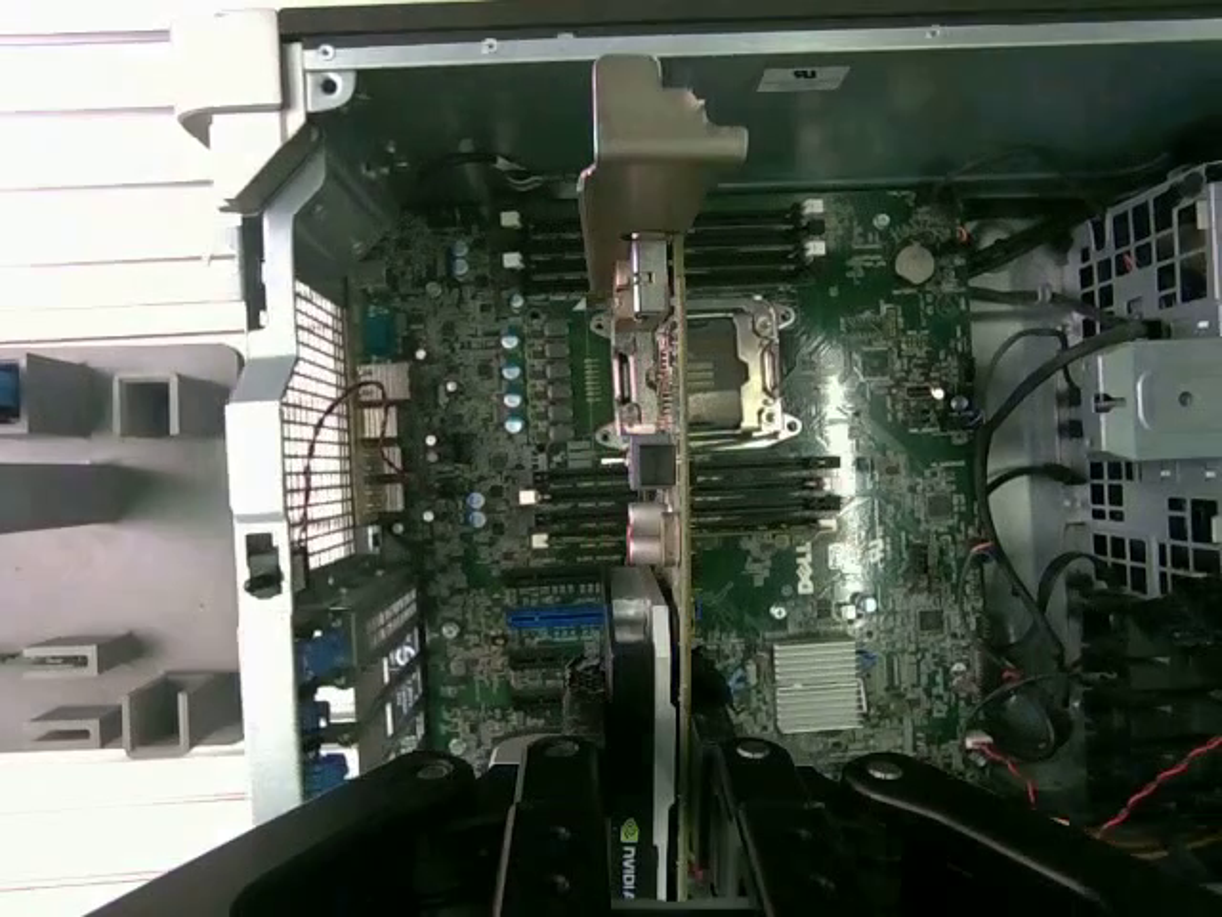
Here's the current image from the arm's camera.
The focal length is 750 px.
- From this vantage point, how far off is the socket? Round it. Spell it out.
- thirty-eight centimetres
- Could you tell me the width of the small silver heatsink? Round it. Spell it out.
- four centimetres
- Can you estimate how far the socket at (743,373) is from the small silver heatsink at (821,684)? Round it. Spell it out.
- sixteen centimetres
